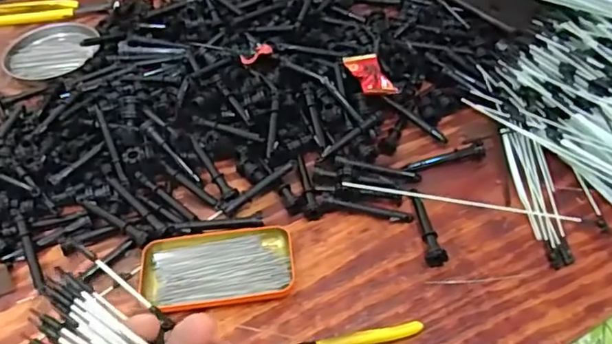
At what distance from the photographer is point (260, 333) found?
49.7cm

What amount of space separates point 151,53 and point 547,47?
1.756 ft

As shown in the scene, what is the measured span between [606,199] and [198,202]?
43.5 cm

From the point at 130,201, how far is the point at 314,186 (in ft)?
0.65

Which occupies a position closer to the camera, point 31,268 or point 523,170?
point 31,268

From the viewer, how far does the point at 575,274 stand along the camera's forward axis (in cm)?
52.6

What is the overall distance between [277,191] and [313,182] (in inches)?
1.62

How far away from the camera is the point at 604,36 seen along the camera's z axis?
25.61 inches

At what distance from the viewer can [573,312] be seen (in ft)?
1.63

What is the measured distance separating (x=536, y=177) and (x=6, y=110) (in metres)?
0.67

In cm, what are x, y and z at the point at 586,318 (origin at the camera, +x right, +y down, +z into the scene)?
(25.1, 13.1, 49.4)

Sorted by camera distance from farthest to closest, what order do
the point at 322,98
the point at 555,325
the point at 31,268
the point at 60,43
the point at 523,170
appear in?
the point at 60,43, the point at 322,98, the point at 523,170, the point at 31,268, the point at 555,325

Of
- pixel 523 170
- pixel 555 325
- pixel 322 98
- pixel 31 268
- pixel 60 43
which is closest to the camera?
pixel 555 325

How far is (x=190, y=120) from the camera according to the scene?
664mm

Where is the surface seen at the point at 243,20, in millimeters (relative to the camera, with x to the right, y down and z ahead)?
(-89, -216, 790)

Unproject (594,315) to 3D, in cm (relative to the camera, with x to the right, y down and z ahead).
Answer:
(26.0, 12.9, 49.7)

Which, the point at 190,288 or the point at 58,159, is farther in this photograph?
the point at 58,159

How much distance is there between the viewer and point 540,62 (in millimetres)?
658

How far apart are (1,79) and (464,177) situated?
65.9cm

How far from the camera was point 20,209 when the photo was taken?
599mm

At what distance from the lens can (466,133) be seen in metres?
0.66

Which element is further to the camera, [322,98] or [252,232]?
[322,98]

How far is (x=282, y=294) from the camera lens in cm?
51.8
